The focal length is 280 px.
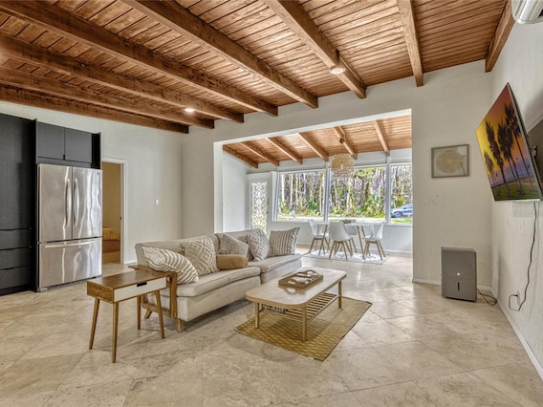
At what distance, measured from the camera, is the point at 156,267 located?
2595 millimetres

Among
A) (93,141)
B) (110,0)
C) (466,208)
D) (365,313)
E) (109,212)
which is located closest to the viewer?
(110,0)

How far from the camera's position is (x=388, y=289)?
3839mm

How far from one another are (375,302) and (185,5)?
11.8ft

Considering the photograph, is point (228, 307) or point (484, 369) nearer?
point (484, 369)

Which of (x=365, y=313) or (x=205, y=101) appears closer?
(x=365, y=313)

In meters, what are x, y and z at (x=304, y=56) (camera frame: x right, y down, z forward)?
(0.40, -1.80, 3.50)

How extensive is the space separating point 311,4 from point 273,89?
2.03 metres

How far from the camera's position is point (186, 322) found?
9.25 ft

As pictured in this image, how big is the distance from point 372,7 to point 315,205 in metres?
5.85

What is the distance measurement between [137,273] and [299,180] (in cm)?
637

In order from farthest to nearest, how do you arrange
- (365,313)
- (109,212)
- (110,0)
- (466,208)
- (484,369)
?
(109,212), (466,208), (365,313), (110,0), (484,369)

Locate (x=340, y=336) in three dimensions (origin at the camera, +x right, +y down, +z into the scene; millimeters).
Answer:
(600, 1158, 2481)

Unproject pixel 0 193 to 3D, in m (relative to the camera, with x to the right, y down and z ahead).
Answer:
(-3.50, -0.13, 3.62)

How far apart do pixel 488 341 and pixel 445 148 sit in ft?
8.23

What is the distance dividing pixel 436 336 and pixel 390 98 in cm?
329

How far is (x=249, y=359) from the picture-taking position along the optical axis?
213cm

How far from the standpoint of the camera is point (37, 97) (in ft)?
14.0

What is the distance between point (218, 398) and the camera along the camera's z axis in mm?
1707

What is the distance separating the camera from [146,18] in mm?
2636

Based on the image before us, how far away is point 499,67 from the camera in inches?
127

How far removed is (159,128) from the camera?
596 cm

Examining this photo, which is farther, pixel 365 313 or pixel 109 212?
pixel 109 212
